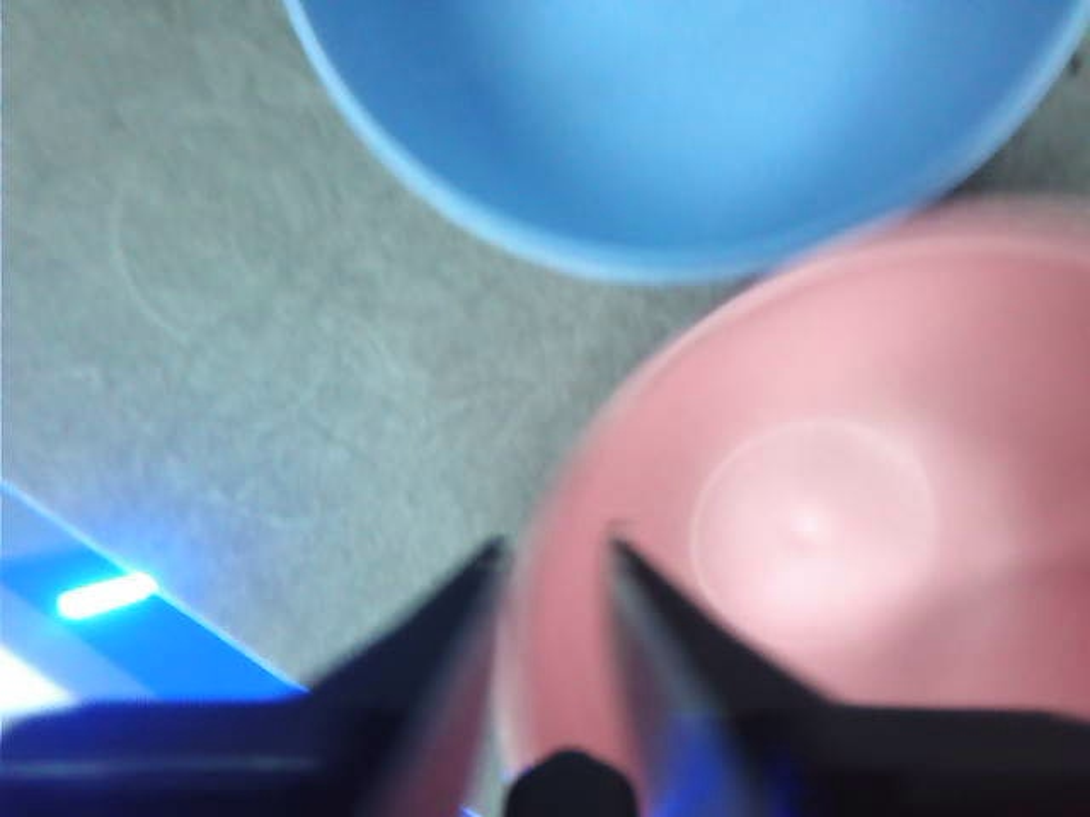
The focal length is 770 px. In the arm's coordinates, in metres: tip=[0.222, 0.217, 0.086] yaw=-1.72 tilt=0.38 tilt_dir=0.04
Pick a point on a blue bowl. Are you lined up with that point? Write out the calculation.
Blue bowl: pixel (637, 140)
Going straight down, the gripper lands at: (567, 525)
Offset right in the picture: about 0.014 m
Offset up in the picture: about 0.089 m
Picture right, in the arm's axes = (cos(yaw), sin(yaw)) = (cos(-1.72), sin(-1.72)) = (-0.149, -0.989)
Picture up, in the arm's axes = (-sin(yaw), cos(yaw)) = (0.989, -0.149)
Move = offset right * picture right + offset up * picture up = 0.014 * (-0.149, -0.989) + 0.089 * (0.989, -0.149) = (0.086, -0.027) m
Goal = tip + move = (0.222, 0.217) + (0.086, -0.027) = (0.308, 0.190) m
Distance to move = sqrt(0.086^2 + (-0.027)^2) = 0.090 m
Lined up (within 0.02 m)? 0.090 >= 0.02, so no
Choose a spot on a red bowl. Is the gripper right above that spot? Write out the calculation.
Red bowl: pixel (849, 460)
Going straight down, the gripper lands at: (567, 525)
Offset right in the picture: about 0.065 m
Offset up in the picture: about 0.015 m
Picture right, in the arm's axes = (cos(yaw), sin(yaw)) = (cos(-1.72), sin(-1.72)) = (-0.149, -0.989)
Picture up, in the arm's axes = (-sin(yaw), cos(yaw)) = (0.989, -0.149)
Move = offset right * picture right + offset up * picture up = 0.065 * (-0.149, -0.989) + 0.015 * (0.989, -0.149) = (0.005, -0.067) m
Goal = tip + move = (0.222, 0.217) + (0.005, -0.067) = (0.227, 0.150) m
Distance to move = sqrt(0.005^2 + (-0.067)^2) = 0.067 m
Lined up (within 0.02 m)? 0.067 >= 0.02, so no
